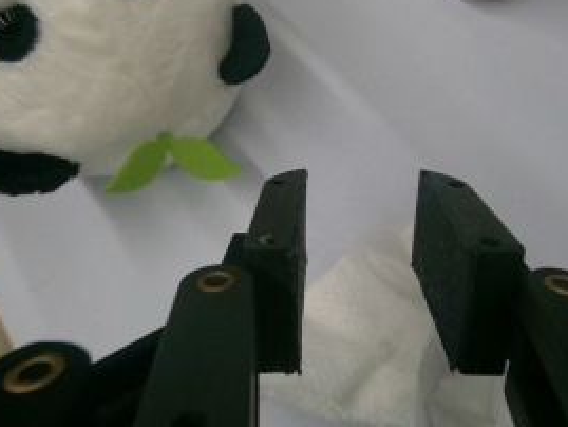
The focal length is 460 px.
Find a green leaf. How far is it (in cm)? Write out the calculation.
Location: (199, 157)
Endpoints: (174, 158), (226, 158)
Size in pixels = 226 - 174 = 52 px
True size: about 2.3 cm
Depth = focal length * true size / size in pixels = 460 * 2.3 / 52 = 20.3 cm
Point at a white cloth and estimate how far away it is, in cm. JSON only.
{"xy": [376, 379], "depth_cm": 19.0}
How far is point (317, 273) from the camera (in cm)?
21.8
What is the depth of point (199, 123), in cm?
20.6
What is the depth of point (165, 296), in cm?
22.4
